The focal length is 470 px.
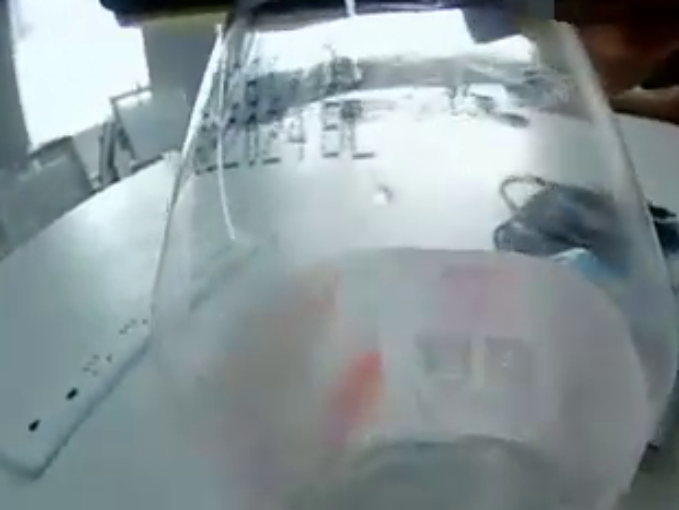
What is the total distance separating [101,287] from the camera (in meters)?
0.402

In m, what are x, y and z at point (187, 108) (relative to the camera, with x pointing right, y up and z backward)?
(-0.746, 0.735, -2.107)

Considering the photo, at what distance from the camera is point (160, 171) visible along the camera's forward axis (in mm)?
891

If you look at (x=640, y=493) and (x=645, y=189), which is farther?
(x=645, y=189)

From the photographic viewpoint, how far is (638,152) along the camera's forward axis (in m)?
0.579

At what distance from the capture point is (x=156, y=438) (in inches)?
8.16

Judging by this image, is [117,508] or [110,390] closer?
[117,508]

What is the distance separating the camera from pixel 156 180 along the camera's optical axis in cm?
81.1

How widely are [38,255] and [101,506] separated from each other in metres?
0.558

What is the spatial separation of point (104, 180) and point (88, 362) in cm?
226.3

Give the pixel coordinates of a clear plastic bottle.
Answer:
(412,265)

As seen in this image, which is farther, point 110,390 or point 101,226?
point 101,226

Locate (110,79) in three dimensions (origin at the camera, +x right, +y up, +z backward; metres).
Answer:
(-1.734, 1.392, -3.032)

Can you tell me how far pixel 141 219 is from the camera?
581 millimetres

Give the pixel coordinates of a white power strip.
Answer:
(77, 401)

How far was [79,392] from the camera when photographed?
0.255m

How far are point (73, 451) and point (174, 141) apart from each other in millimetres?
1990

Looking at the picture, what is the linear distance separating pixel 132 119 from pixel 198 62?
908 mm

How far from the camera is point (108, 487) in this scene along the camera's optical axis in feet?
0.597
